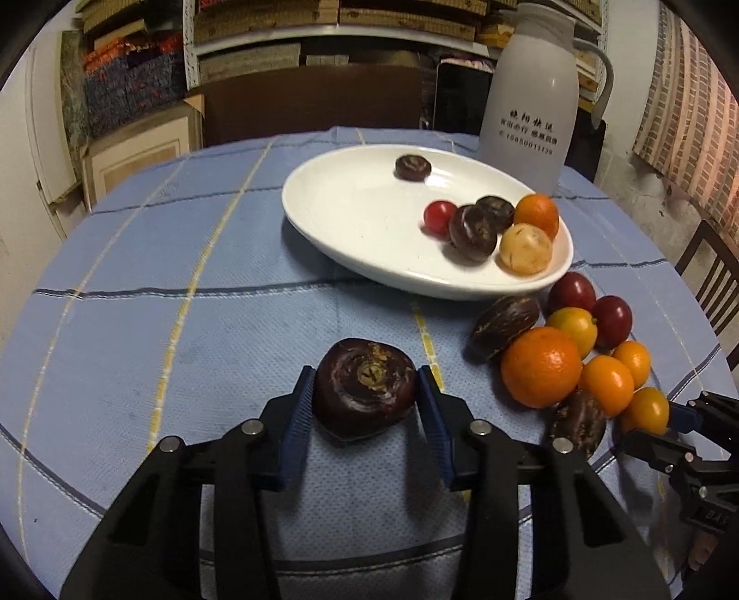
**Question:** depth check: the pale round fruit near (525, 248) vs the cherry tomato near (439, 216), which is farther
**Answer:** the cherry tomato

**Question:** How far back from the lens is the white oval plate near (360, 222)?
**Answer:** 23.6 centimeters

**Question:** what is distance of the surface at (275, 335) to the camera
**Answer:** 16.1 centimeters

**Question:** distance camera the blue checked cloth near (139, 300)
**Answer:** 17.3 centimeters

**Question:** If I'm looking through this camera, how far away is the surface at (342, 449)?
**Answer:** 11.9 centimeters

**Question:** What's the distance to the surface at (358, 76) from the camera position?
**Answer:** 78.9 centimeters

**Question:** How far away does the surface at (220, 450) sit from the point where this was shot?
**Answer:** 6.5 centimeters

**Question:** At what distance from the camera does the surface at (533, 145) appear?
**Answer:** 28.4 centimeters

